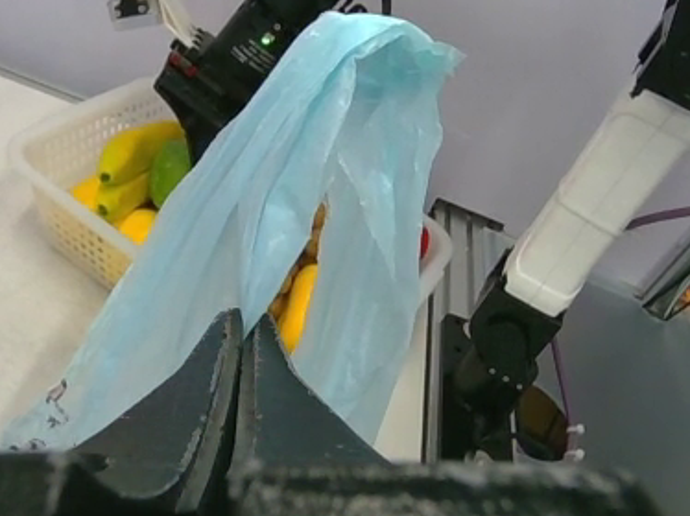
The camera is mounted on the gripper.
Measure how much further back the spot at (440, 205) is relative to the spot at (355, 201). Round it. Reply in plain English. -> Measured from the camera, the spot at (440, 205) sits behind the spot at (355, 201) by 77cm.
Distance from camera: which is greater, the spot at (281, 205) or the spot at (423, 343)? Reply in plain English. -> When the spot at (281, 205) and the spot at (423, 343) are compared by camera distance, the farther is the spot at (423, 343).
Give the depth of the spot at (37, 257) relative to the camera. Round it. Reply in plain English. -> The spot at (37, 257) appears at a camera distance of 64cm.
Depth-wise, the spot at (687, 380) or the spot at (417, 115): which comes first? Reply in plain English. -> Comparing the spot at (687, 380) with the spot at (417, 115), the nearer to the camera is the spot at (417, 115).
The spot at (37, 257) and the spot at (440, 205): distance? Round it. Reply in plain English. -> As the crow flies, the spot at (37, 257) to the spot at (440, 205) is 50cm.
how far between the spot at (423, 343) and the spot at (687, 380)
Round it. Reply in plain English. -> A string stretched from the spot at (423, 343) to the spot at (687, 380) would measure 33cm.
